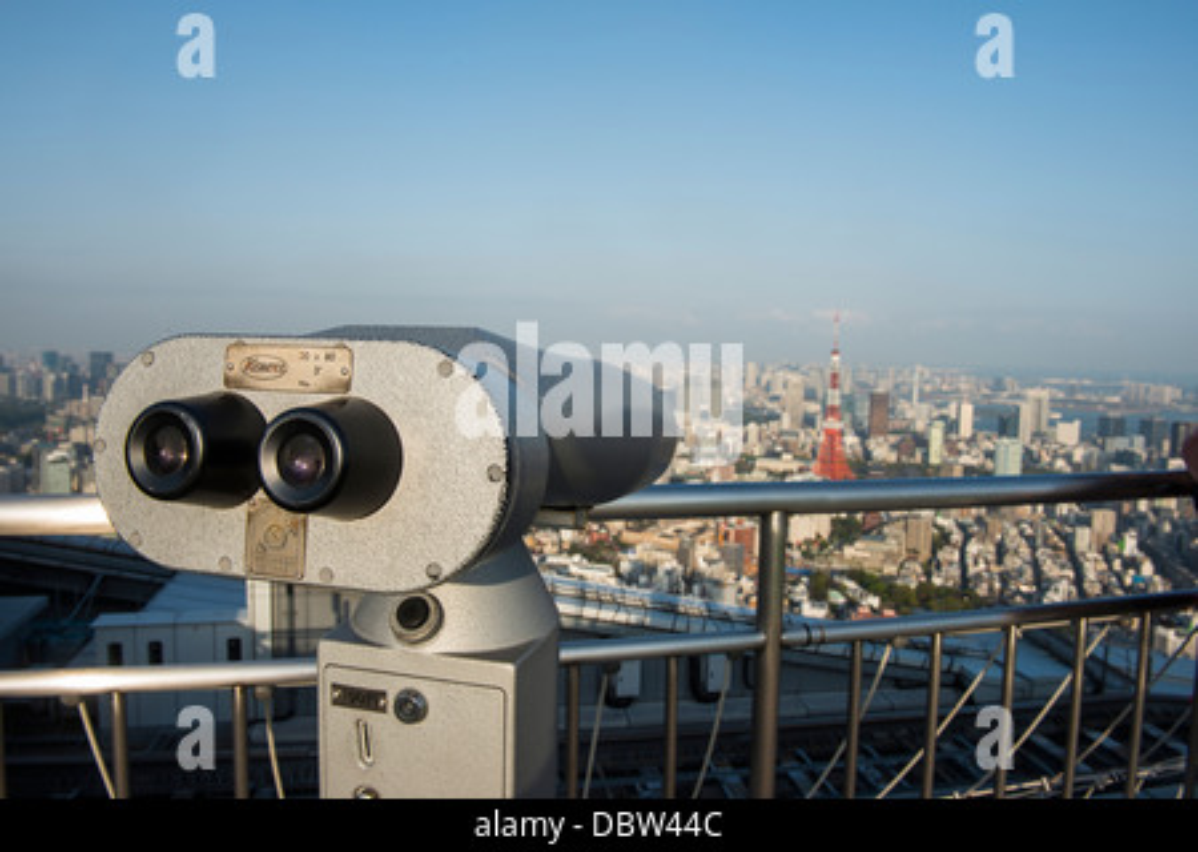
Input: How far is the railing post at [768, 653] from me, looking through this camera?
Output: 67.2 in
